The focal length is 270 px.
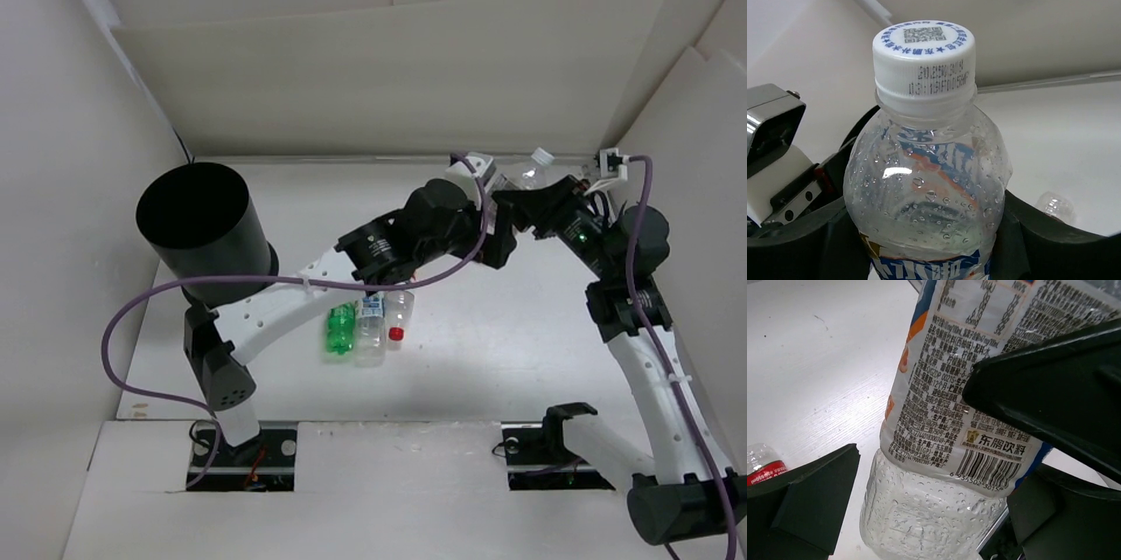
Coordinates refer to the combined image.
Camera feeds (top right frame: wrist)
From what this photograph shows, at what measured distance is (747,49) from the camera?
0.738 metres

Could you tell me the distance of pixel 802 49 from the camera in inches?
31.68

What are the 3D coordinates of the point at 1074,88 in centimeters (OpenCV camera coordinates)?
(33.6, -12.5, 64.1)

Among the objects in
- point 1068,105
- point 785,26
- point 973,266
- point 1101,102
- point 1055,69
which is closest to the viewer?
point 973,266

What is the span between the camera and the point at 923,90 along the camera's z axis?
7.3 cm

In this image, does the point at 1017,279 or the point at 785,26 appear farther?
the point at 785,26

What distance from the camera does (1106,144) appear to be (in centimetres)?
50.2

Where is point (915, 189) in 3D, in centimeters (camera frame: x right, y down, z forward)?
(-0.6, 1.5, 8.1)

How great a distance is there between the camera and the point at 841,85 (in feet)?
2.849

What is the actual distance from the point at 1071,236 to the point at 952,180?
0.113 ft

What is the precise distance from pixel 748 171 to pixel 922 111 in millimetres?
122

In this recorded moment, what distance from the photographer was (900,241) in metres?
0.083

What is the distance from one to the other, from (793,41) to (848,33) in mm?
168

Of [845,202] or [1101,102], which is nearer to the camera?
[845,202]

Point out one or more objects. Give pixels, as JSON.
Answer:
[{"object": "clear bottle", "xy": [924, 170]}]

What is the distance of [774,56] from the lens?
2.523 ft

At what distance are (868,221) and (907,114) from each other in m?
0.038

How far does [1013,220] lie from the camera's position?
0.083 m
